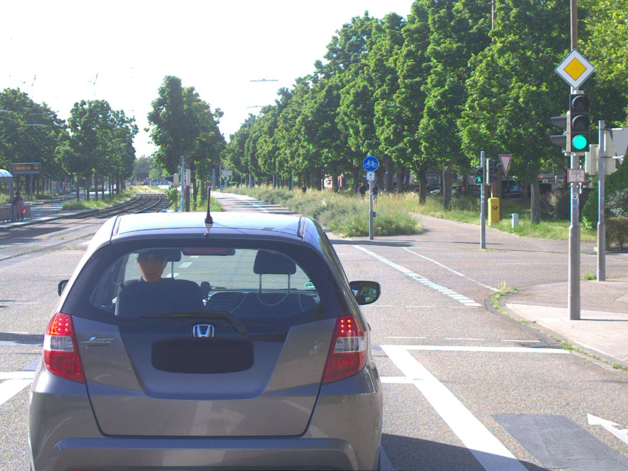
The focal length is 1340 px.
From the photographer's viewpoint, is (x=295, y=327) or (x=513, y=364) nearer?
(x=295, y=327)

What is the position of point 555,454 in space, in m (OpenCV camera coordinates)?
(1.55, 1.39, 8.66)

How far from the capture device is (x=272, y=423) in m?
5.91

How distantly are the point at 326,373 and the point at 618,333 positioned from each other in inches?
477

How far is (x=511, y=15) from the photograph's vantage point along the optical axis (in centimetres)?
6536

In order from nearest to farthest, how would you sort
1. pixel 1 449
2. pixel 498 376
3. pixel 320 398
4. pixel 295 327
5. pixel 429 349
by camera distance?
pixel 320 398 → pixel 295 327 → pixel 1 449 → pixel 498 376 → pixel 429 349

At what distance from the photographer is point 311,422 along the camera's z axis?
593 cm

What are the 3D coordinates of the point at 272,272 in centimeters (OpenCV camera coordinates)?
(-23, 21, 746)

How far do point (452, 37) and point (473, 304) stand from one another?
46.5 m

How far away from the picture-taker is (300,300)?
7444mm

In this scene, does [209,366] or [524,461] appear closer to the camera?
[209,366]

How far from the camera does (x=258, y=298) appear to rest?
6418mm

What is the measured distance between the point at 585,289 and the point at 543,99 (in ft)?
89.2

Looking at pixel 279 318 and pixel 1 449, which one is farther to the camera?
pixel 1 449

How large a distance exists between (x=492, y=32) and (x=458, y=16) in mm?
2386

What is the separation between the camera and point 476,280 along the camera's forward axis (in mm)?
28849

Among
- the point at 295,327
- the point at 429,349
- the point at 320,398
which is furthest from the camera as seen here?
the point at 429,349

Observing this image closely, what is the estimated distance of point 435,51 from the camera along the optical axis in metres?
76.9

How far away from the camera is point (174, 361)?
587cm

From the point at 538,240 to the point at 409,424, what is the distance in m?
39.4

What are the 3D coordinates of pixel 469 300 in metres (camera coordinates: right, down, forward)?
(2.68, 1.11, 23.26)

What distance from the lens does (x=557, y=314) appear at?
2028 cm

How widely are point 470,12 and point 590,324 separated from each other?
50.2 meters
